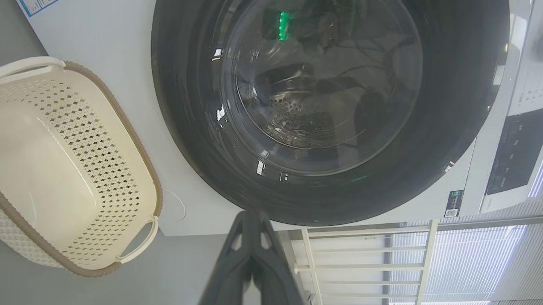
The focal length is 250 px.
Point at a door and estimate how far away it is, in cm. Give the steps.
Location: (439, 123)
Opposite edges: (162, 112), (487, 112)
Span in the image = 487 − 162 = 325 px
Physical span ≈ 44.9 cm
Depth = focal length × physical span / span in the image = 250 × 44.9 / 325 = 34.5 cm
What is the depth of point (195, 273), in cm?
76.3
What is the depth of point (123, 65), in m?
0.382
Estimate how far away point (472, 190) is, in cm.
39.9
